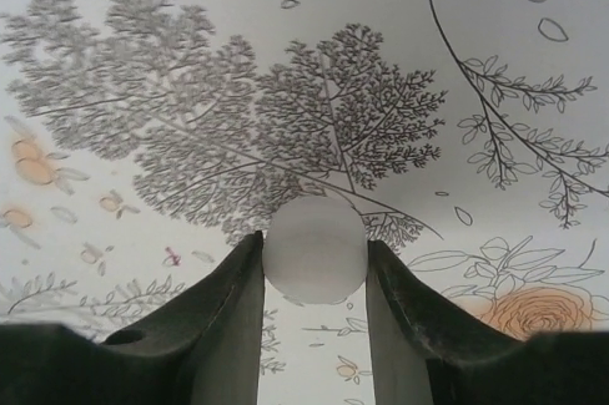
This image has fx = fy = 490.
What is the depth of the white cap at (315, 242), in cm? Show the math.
Real size ≈ 3.1 cm
Opposite edges: (313, 302), (317, 195)
Size in the image = sqrt((317 - 313)^2 + (302 - 195)^2) = 107 px
Distance from the camera = focal length * real size / size in the image = 490 * 3.1 / 107 = 14.2 cm
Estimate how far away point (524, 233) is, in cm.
15.4
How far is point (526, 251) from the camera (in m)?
0.158
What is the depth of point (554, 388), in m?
0.037
